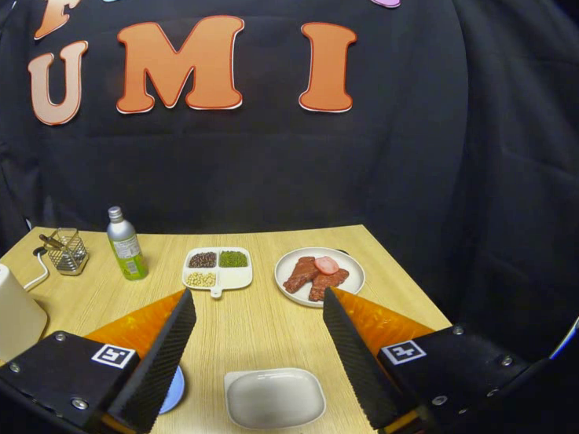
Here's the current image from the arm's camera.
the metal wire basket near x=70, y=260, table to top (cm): 10.5
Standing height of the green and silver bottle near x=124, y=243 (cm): 18.9
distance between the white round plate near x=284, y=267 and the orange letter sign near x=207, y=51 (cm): 65.6
